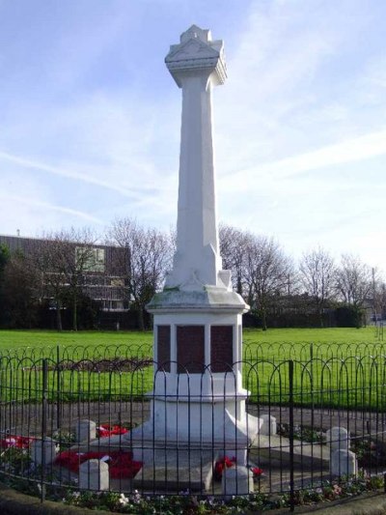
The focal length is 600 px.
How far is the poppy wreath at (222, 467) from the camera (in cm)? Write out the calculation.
Edges: (234, 457), (215, 480)
Actual span ≈ 40.0 cm
Apparent span = sqrt((234 - 215)^2 + (480 - 457)^2) = 30 px
Depth = focal length * actual span / apparent span = 600 * 40.0 / 30 = 800.0 cm
